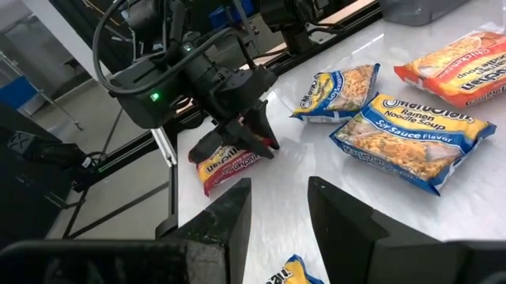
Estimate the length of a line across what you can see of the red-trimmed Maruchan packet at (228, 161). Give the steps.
Real size ≈ 8.1 cm
Endpoints: (201, 181), (244, 150)
Size in pixels = sqrt((244 - 201)^2 + (181 - 150)^2) = 53 px
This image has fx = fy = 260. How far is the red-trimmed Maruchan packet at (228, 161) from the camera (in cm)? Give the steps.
Depth = focal length * real size / size in pixels = 260 * 8.1 / 53 = 39.7 cm
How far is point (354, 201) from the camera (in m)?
0.079
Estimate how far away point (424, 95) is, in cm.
35.5
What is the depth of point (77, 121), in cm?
441.0
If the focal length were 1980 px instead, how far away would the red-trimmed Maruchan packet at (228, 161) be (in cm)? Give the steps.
Depth = focal length * real size / size in pixels = 1980 * 8.1 / 53 = 302.6 cm
